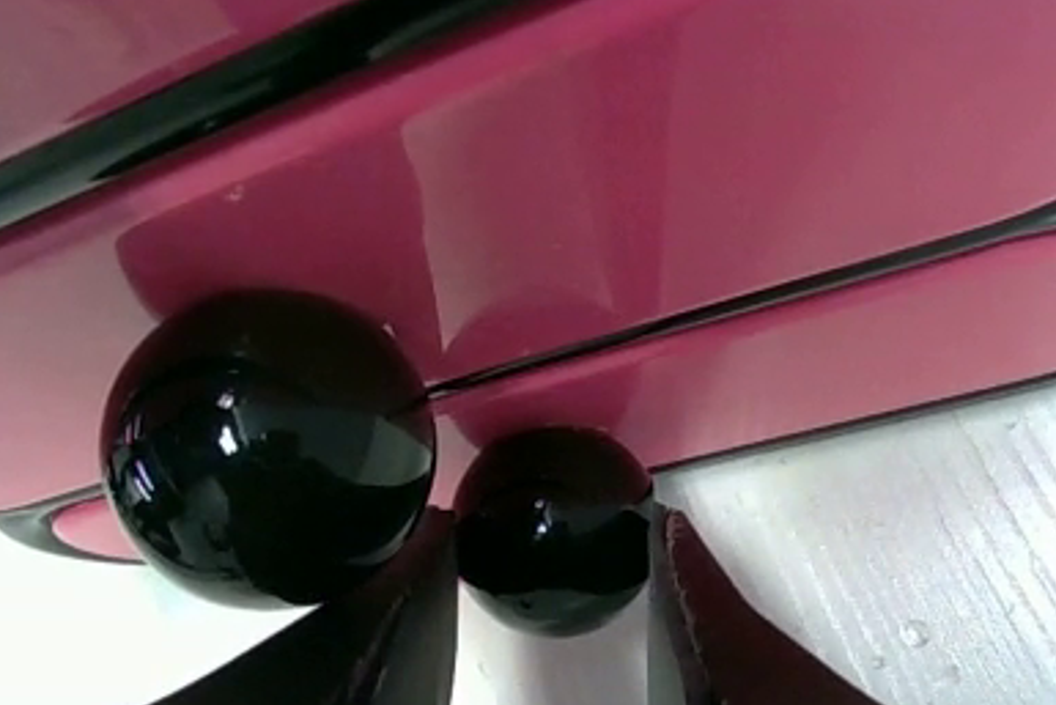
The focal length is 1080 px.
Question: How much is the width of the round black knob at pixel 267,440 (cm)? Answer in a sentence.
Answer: To fit around the round black knob at pixel 267,440, the fingers should spread 2.9 centimeters.

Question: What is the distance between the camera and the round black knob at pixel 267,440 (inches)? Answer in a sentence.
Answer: The round black knob at pixel 267,440 appears at a camera distance of 3.6 inches.

